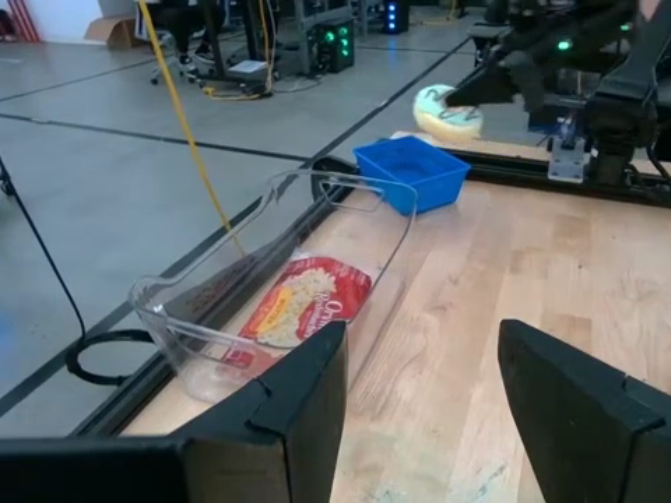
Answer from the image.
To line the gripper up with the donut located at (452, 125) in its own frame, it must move 20 millimeters up.
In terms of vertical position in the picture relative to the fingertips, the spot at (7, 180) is further up.
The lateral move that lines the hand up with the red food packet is 73 millimeters left.
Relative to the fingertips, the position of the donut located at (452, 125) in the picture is higher.
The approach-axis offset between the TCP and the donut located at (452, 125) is 436 millimeters.
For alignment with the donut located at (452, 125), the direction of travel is right.
